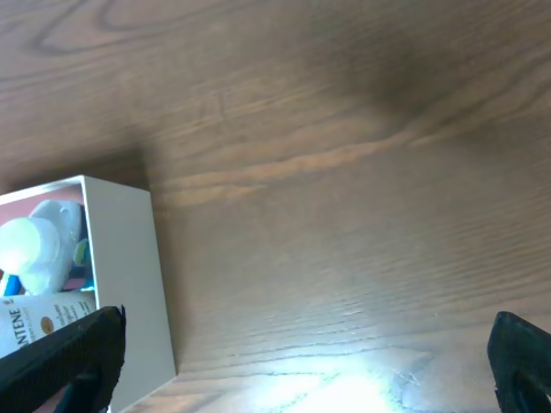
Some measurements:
the surface at (x=222, y=283) camera depth - 36.5 centimeters
the surface at (x=122, y=275) distance from the surface at (x=373, y=149) - 24.3 centimeters
camera depth of the surface at (x=276, y=388) - 34.0 centimeters
the surface at (x=122, y=275) range from camera - 31.8 centimeters
closer to viewer the surface at (x=20, y=204) vs the surface at (x=513, y=280) - the surface at (x=513, y=280)
the surface at (x=222, y=283) → the surface at (x=513, y=280) length - 25.9 centimeters
